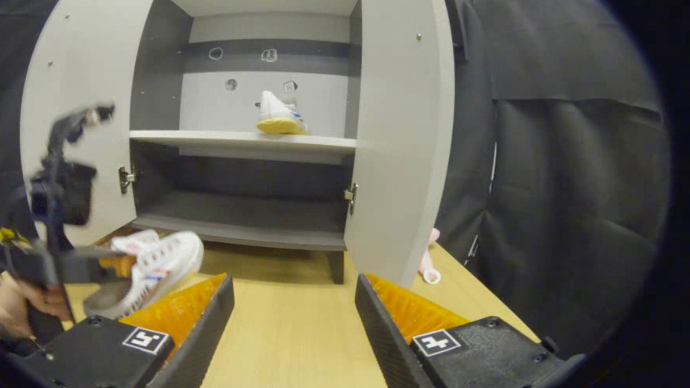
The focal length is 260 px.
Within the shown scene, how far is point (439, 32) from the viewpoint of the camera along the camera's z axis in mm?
165

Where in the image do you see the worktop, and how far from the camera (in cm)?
[292,356], 30.6 cm

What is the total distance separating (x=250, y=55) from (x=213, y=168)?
398 mm

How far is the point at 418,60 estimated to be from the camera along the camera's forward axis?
0.687 ft

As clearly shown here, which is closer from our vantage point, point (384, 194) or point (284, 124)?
point (384, 194)

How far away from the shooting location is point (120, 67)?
0.268 meters

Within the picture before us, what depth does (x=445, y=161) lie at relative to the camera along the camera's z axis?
0.206 metres

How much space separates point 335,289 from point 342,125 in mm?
484

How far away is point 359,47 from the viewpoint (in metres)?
0.480

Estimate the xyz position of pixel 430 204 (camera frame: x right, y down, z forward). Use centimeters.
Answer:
(7.7, 1.2, 21.6)

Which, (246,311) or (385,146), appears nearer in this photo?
(385,146)

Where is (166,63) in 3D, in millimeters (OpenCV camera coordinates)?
(-441, -385, 439)

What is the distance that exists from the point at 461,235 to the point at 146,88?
1.399 m

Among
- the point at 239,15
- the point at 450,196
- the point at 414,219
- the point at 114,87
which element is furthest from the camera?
the point at 450,196

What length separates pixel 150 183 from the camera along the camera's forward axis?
46.3cm

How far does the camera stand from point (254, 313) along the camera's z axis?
384mm

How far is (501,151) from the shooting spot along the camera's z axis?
3.259 feet

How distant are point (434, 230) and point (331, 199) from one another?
37.0 centimetres
